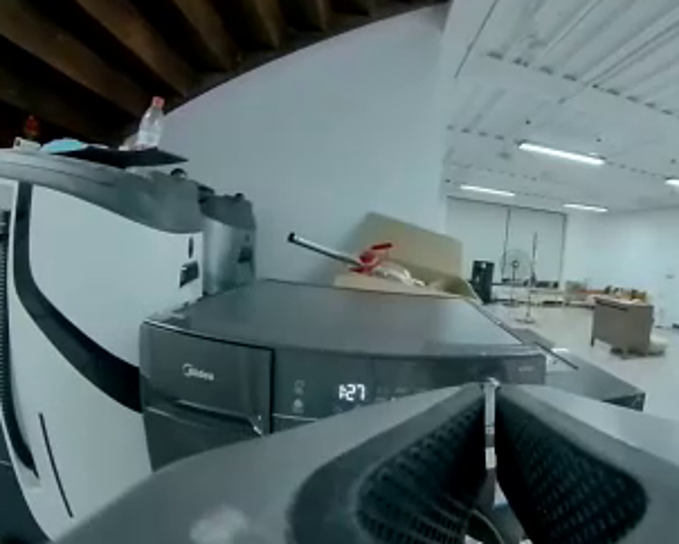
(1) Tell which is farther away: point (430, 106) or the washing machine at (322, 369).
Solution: Point (430, 106) is more distant.
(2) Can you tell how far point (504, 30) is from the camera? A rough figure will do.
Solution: Somewhere near 176 centimeters.
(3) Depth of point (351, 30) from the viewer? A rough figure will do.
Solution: It's roughly 165 centimeters from the lens.
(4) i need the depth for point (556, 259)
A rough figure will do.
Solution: Around 487 centimeters.
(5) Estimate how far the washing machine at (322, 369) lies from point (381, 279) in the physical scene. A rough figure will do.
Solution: It's about 80 centimeters.
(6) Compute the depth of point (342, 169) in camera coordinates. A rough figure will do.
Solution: 181 centimeters or so.
